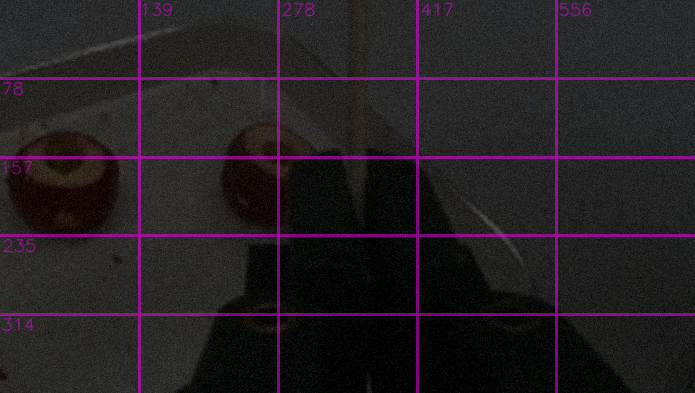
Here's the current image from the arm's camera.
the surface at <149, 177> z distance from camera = 20.4 centimeters
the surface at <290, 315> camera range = 6.7 centimeters
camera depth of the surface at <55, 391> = 15.5 centimeters
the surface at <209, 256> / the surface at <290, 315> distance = 13.0 centimeters
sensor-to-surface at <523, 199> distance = 25.5 centimeters
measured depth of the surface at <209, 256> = 19.3 centimeters
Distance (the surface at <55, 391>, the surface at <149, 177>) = 7.2 centimeters
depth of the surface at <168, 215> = 19.8 centimeters
